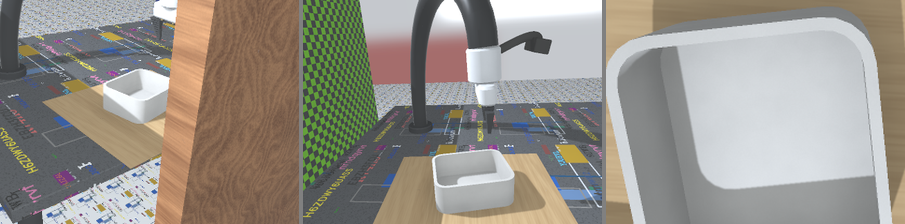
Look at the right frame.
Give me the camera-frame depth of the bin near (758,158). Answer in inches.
~12.9 in
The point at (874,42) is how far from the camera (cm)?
~29.5 cm
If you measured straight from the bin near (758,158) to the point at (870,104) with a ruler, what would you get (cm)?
~10.5 cm
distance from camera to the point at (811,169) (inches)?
~12.7 in
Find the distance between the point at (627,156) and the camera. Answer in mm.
~275 mm
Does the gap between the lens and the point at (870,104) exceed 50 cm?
no
